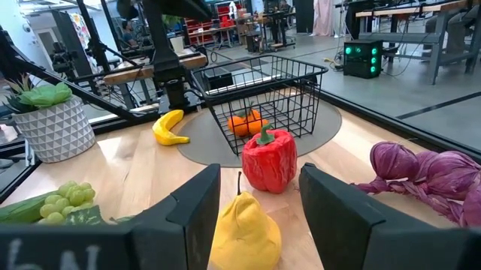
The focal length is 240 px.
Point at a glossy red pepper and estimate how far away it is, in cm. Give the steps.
Position in the image: (268, 162)
Endpoints: (256, 189), (282, 130)
Size in pixels = sqrt((282 - 256)**2 + (189 - 130)**2) = 64 px
Actual size ~ 9.1 cm
Distance from the camera = focal length * actual size / size in pixels = 240 * 9.1 / 64 = 34.1 cm
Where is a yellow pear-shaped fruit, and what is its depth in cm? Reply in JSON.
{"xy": [244, 229], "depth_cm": 21.2}
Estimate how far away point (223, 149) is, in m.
0.485
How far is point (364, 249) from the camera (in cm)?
6.2
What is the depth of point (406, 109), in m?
2.588
